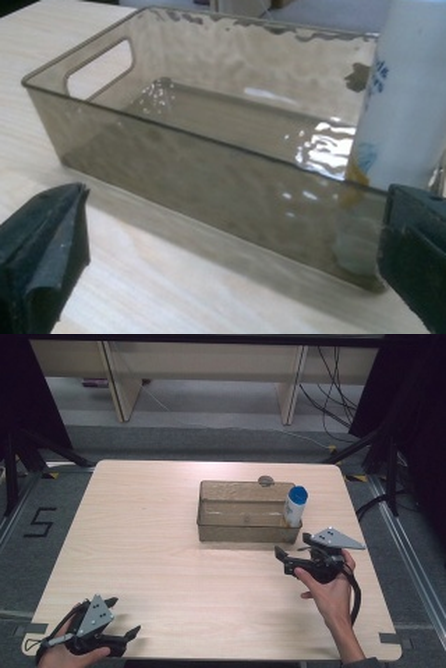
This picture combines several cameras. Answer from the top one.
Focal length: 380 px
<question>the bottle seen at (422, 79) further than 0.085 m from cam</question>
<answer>Yes</answer>
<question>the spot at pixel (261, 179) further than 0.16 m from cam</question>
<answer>Yes</answer>
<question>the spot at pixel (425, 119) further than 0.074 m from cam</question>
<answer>Yes</answer>
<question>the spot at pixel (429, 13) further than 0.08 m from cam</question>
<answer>Yes</answer>
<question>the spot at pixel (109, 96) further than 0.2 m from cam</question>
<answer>Yes</answer>
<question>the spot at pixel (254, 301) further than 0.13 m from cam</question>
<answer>Yes</answer>
